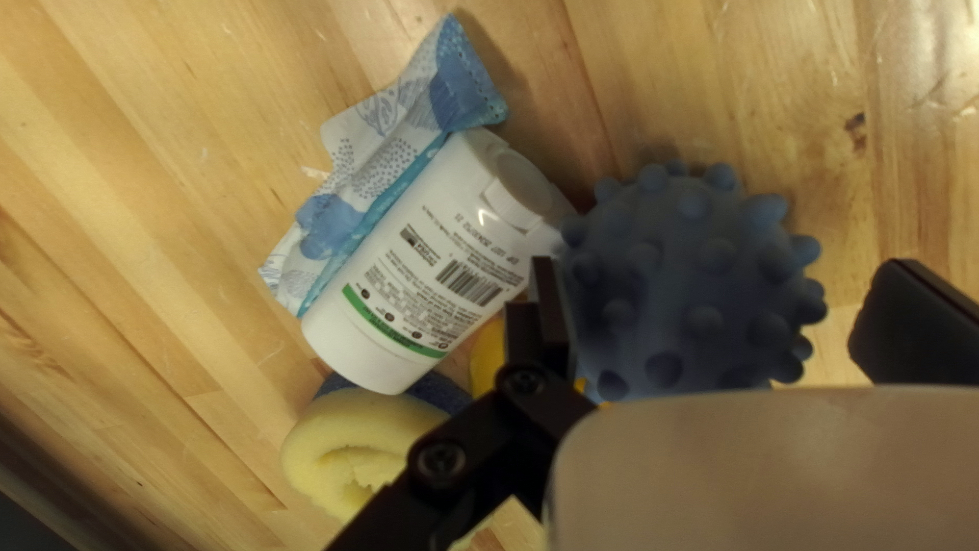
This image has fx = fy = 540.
Before the grasp: does the white container at (436, 268) fit within a 13 cm grip aperture?
A) No
B) Yes
Answer: B
How far back from the lens is the white container at (436, 268)?
A) 11 cm
B) 32 cm
C) 19 cm
D) 57 cm
Answer: C
